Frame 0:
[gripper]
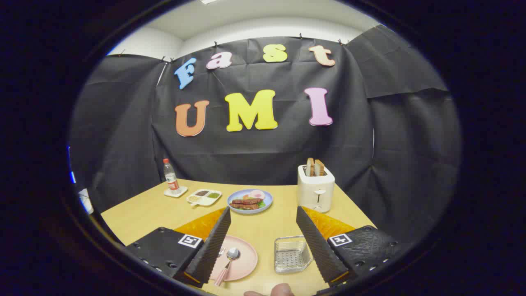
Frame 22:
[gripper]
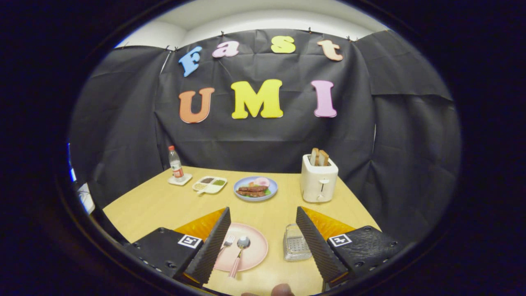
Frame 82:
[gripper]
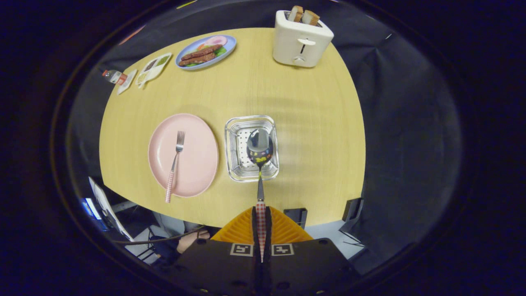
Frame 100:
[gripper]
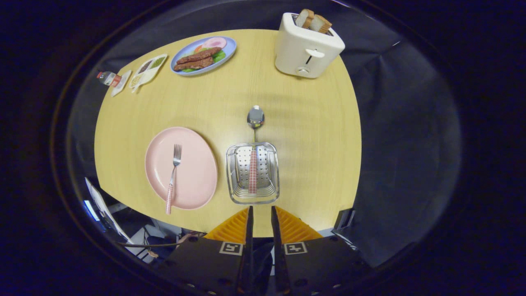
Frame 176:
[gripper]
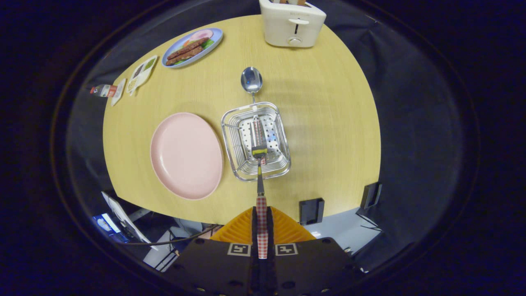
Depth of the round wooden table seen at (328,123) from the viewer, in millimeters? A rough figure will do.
It's roughly 248 mm from the lens.
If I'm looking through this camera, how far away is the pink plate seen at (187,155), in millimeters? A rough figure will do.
About 269 mm from the camera.
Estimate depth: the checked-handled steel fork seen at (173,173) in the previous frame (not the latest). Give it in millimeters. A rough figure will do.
It's about 270 mm away.
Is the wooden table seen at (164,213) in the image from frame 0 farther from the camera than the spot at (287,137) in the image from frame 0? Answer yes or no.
no
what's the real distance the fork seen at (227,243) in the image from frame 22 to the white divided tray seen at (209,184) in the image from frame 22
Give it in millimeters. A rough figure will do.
About 378 mm apart.
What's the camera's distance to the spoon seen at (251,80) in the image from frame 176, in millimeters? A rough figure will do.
I'd say 199 mm.
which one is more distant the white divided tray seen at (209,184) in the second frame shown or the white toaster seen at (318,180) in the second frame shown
Farther: the white divided tray
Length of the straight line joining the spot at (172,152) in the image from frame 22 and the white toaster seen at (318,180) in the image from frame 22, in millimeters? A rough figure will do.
It comes to 673 mm.
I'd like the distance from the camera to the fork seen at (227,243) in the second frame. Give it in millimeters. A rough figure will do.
Approximately 263 mm.
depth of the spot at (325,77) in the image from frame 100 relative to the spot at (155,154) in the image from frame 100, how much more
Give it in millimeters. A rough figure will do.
It's 42 mm deeper.
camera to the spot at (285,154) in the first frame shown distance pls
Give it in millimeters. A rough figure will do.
Depth: 820 mm.
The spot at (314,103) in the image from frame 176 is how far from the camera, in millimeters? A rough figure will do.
It's about 246 mm away.
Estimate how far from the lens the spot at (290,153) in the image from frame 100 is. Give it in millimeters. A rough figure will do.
Depth: 291 mm.
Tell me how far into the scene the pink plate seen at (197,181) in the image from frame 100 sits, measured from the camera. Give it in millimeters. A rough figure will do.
Around 274 mm.
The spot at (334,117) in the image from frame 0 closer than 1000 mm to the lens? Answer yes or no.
yes
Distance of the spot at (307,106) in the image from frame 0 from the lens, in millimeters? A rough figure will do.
It's 784 mm away.
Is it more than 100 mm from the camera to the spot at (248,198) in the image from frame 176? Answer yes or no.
yes
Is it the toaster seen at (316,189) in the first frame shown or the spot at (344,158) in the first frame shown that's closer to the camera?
It's the toaster seen at (316,189) in the first frame shown.
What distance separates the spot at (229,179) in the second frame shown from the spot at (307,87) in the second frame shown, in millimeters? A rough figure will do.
roughly 819 mm
